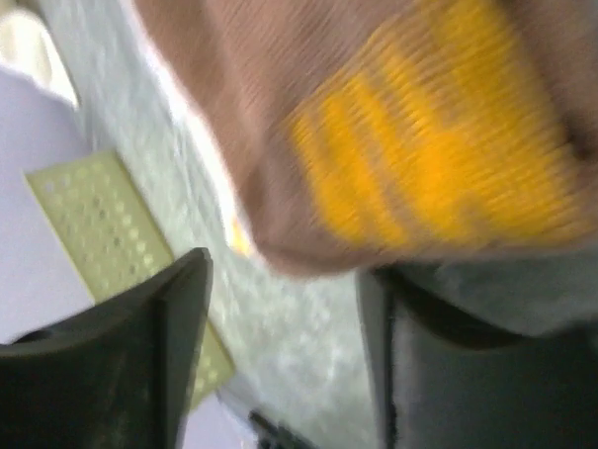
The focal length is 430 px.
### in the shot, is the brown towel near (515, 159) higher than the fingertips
yes

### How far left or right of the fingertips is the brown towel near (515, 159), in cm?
right by 3.8 centimeters

